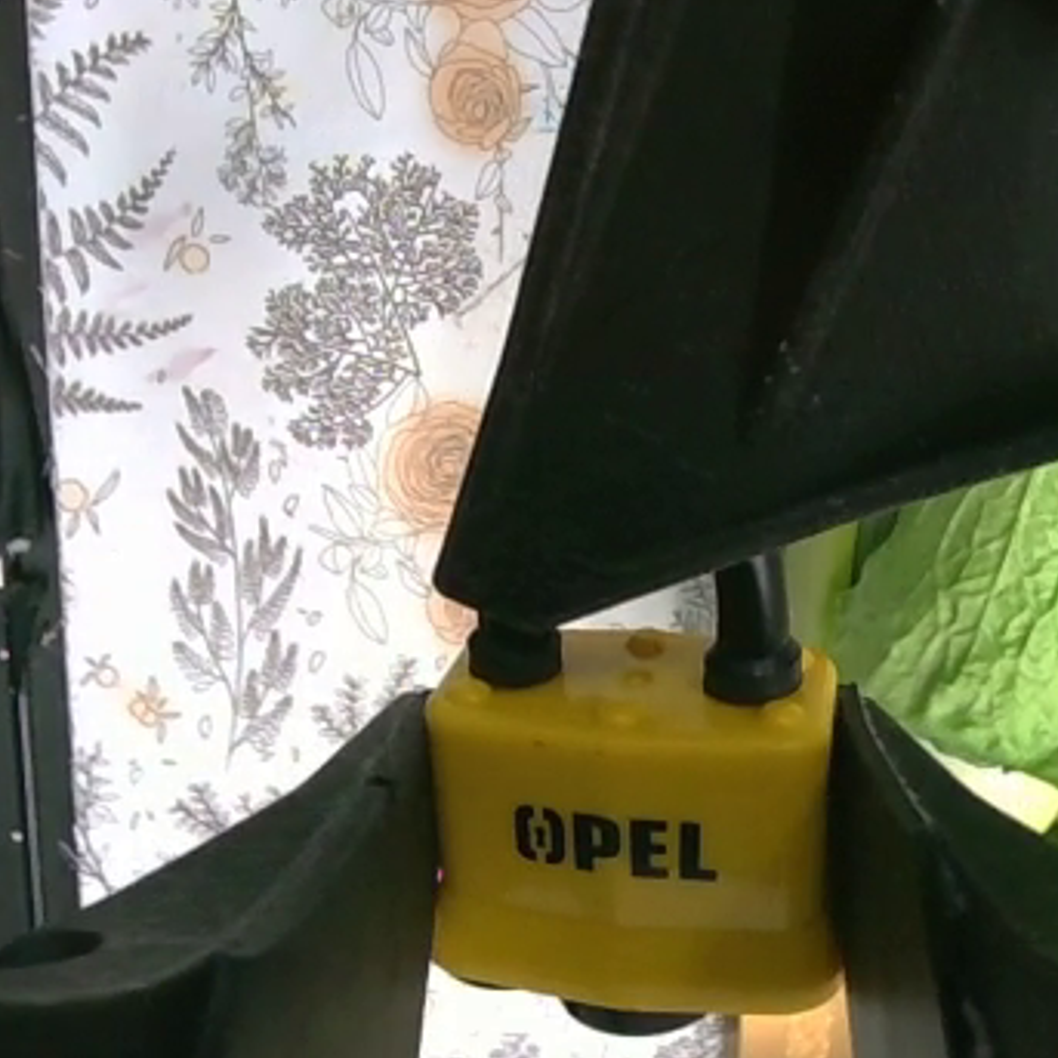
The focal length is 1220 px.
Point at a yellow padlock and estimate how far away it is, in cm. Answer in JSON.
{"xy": [630, 818], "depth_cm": 12.7}
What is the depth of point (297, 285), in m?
0.336
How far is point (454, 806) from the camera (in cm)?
13.2
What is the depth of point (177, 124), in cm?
31.9
